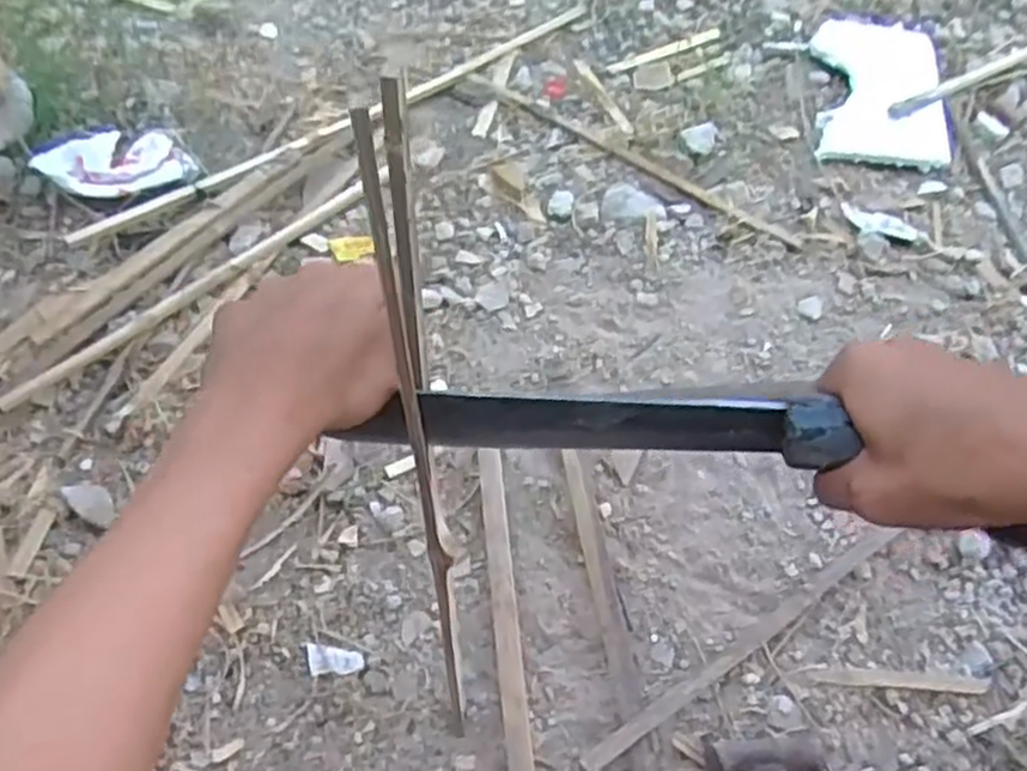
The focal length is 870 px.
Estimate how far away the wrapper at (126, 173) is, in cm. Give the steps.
Endpoints: (29, 167), (173, 139)
True size ~ 16.6 cm
Apparent size = sqrt((173 - 29)**2 + (167 - 139)**2) = 147 px
Depth = focal length * true size / apparent size = 870 * 16.6 / 147 = 98.2 cm
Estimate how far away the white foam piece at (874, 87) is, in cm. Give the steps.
Endpoints: (881, 23), (881, 164)
True size ~ 18.0 cm
Apparent size = 164 - 23 = 141 px
Depth = focal length * true size / apparent size = 870 * 18.0 / 141 = 111.1 cm
